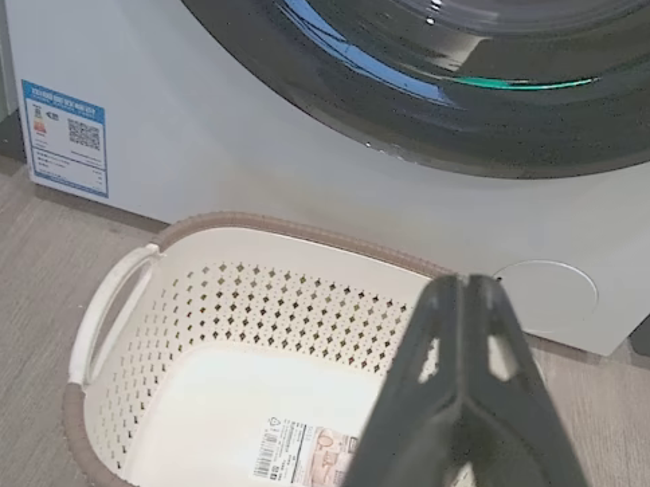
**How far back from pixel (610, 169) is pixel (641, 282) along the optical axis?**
13.1 cm

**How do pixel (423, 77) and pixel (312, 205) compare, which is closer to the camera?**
pixel (423, 77)

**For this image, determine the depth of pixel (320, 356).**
61.5 cm

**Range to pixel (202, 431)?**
57.0 cm

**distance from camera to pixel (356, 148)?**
53.9 cm

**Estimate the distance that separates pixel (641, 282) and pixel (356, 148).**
29.0 cm

